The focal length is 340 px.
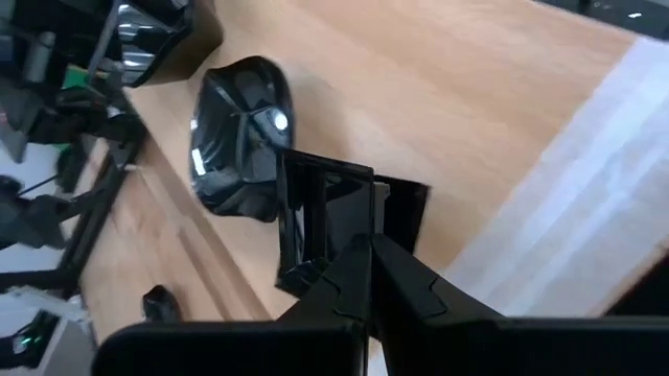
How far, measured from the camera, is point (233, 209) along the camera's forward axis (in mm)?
176

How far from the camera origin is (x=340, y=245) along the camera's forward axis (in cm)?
12.4

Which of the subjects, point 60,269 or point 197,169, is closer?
point 197,169

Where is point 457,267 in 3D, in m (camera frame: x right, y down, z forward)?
(0.047, 0.032, 0.134)

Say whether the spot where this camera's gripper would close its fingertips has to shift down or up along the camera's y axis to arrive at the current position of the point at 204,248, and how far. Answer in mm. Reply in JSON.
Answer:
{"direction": "down", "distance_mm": 67}

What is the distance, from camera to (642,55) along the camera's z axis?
10.9 cm

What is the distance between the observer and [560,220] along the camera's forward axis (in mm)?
115

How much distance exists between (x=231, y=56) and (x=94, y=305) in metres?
0.678

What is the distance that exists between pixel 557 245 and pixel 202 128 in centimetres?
18.2

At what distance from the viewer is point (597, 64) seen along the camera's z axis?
0.115 metres

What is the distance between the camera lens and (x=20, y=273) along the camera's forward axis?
670 millimetres

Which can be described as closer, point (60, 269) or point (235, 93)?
point (235, 93)

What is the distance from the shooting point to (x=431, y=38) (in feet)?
0.504

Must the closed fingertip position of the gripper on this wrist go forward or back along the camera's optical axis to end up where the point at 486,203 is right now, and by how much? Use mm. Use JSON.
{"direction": "forward", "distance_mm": 22}

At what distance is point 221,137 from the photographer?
0.605 feet

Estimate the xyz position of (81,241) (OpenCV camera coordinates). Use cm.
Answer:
(-54.3, 11.3, 70.1)

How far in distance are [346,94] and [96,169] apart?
2.549 ft

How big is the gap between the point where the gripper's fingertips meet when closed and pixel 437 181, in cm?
5.2

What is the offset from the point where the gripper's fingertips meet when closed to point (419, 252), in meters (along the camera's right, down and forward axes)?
(0.023, 0.009, 0.035)

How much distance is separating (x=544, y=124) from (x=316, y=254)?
0.098 metres

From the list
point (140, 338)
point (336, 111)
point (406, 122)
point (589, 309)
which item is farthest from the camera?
point (336, 111)

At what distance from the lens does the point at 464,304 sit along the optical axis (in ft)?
0.202

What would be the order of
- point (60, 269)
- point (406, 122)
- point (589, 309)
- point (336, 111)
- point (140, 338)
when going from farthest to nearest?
point (60, 269) > point (336, 111) > point (406, 122) > point (589, 309) > point (140, 338)

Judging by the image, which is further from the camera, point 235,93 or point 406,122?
point 235,93

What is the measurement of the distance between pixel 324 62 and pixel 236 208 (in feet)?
0.309

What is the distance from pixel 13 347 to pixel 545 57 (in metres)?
1.130

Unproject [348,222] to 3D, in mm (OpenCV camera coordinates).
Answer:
(3, 13, 122)
